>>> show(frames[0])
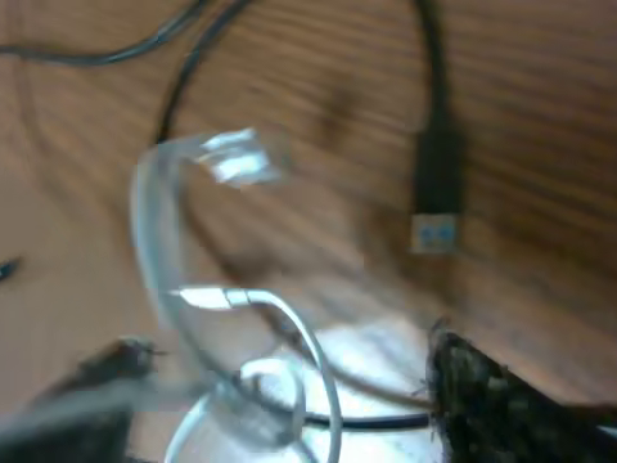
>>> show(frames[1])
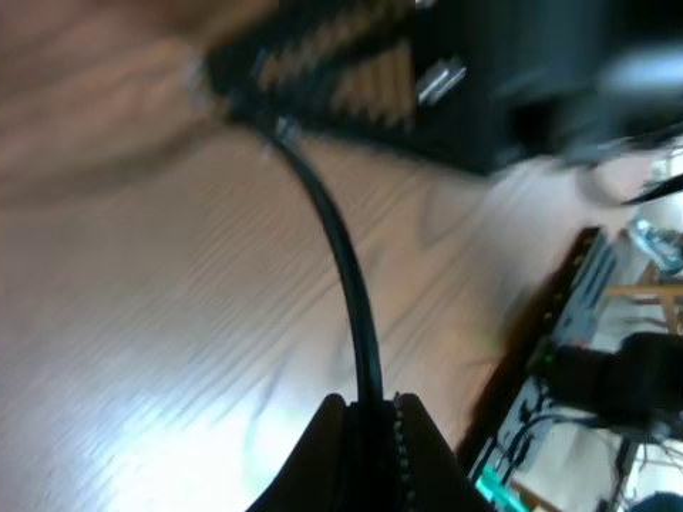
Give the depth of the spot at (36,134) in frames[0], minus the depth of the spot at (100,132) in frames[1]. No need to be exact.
-0.04 meters
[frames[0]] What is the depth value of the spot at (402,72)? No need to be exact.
Roughly 0.15 meters
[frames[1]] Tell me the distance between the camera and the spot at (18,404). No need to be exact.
Roughly 0.25 meters
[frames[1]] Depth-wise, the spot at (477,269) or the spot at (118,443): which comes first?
The spot at (118,443)
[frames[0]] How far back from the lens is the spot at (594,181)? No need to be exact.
Roughly 0.12 meters
